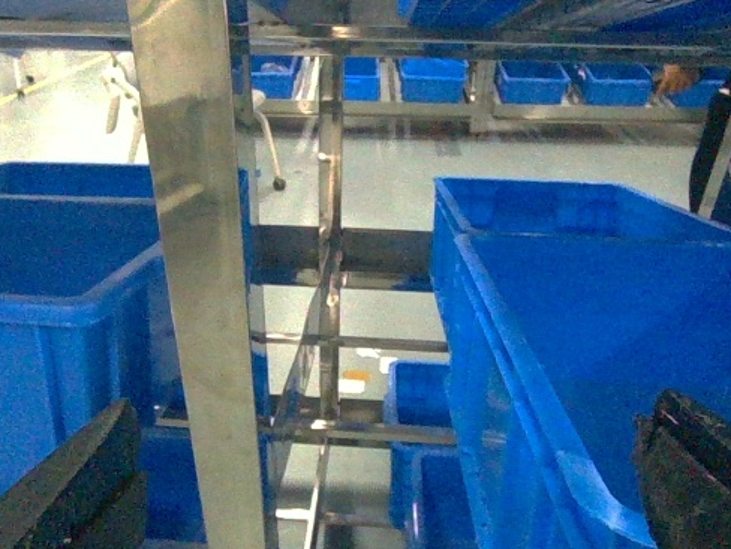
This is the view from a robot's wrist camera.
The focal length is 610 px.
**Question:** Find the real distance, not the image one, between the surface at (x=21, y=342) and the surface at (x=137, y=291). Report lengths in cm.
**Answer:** approx. 9.3 cm

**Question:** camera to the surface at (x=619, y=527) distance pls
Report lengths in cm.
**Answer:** approx. 22.1 cm

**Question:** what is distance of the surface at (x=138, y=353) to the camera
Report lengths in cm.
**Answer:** approx. 49.0 cm

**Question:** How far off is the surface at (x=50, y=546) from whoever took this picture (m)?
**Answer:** approx. 0.075 m

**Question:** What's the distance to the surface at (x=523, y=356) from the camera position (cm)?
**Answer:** approx. 35.7 cm

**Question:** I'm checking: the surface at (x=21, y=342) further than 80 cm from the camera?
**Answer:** no

